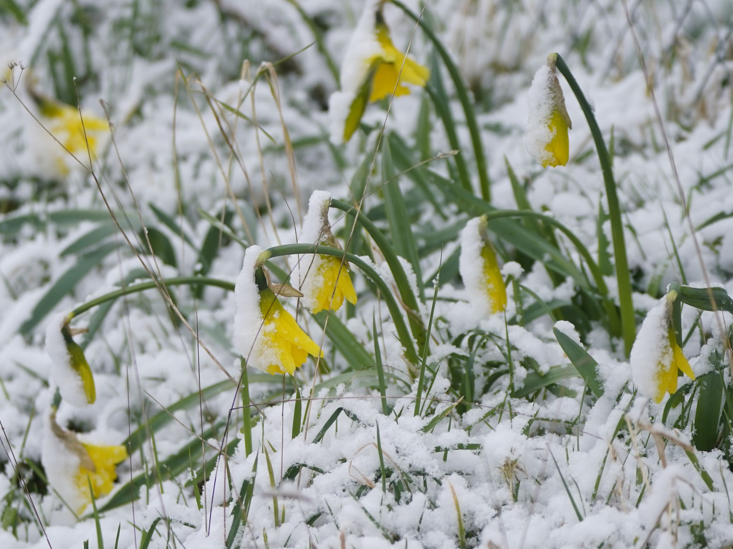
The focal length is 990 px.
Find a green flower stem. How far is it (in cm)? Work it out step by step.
Location: (613, 213)
Edge pixels: (557, 53), (630, 350)
Span in the image = √((630 − 557)² + (350 − 53)²) = 306 px
Real span ≈ 13.7 cm
Distance from the camera = focal length × real span ÷ span in the image = 990 × 13.7 ÷ 306 = 44.3 cm
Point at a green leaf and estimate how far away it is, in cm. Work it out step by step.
Location: (399, 215)
Edge pixels: (382, 142), (423, 299)
Span in the image = √((423 − 382)² + (299 − 142)²) = 162 px
Real span ≈ 8.5 cm
Distance from the camera = focal length × real span ÷ span in the image = 990 × 8.5 ÷ 162 = 51.9 cm
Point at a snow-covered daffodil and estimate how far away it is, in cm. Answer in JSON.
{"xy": [371, 71], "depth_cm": 47.8}
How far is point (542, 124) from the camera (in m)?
0.406
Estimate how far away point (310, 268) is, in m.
0.405
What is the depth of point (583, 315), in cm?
50.4
